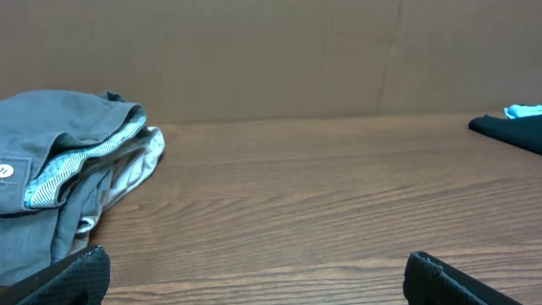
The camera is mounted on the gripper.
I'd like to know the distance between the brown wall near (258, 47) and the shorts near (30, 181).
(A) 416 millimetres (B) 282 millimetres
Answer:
(A)
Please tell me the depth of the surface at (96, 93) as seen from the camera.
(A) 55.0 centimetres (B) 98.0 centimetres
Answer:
(A)
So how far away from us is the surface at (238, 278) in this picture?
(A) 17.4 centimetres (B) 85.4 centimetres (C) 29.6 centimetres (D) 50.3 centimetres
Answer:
(C)
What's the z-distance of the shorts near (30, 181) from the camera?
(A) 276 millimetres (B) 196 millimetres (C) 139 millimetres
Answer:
(A)
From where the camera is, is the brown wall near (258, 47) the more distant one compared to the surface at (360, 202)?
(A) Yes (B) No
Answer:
(A)
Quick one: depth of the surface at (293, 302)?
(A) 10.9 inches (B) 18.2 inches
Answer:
(A)
